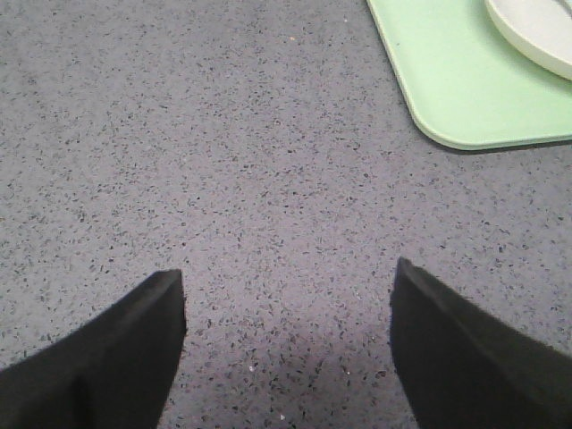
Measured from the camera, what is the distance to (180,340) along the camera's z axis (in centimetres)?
10.8

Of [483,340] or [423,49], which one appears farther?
[423,49]

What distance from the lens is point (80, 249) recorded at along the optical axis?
255 millimetres

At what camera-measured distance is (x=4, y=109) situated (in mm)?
316

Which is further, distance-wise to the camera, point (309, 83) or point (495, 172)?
point (309, 83)

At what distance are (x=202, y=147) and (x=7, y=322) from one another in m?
0.149

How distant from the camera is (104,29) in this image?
36.7 centimetres

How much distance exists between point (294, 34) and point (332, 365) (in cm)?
26.3

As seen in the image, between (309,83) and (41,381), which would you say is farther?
(309,83)

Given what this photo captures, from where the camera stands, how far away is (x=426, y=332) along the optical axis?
0.308 feet

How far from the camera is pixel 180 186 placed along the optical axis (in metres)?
0.280

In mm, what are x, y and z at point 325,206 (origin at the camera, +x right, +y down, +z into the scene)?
(24, 7, 272)

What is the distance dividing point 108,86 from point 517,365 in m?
0.329

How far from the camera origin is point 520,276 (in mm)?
247

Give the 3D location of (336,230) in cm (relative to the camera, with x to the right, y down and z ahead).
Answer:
(3.0, 2.1, 26.3)

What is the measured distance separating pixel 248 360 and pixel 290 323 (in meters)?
0.028

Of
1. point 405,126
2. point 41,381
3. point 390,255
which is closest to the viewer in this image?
point 41,381

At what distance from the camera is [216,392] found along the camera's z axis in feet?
0.699

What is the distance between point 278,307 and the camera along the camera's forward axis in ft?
0.776

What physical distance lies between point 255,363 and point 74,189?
0.157m

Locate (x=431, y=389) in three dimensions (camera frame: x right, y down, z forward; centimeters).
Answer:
(3.0, 4.0, 9.1)

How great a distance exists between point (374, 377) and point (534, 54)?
255 mm

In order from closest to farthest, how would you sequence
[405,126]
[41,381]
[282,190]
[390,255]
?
[41,381]
[390,255]
[282,190]
[405,126]
